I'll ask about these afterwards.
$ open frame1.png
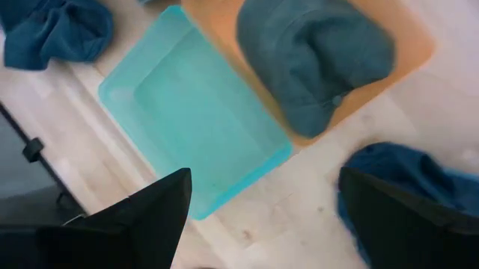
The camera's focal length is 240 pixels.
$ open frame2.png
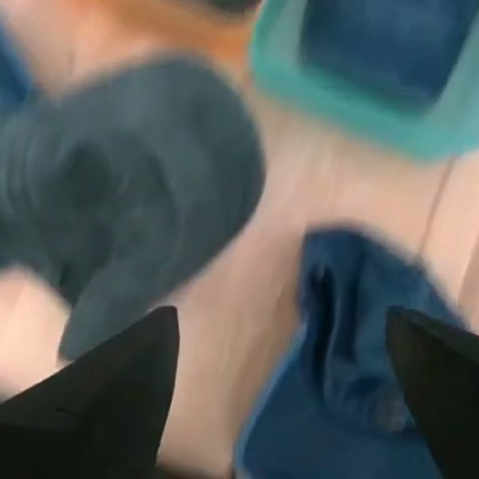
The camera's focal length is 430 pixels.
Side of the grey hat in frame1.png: right.
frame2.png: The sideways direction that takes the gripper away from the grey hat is right.
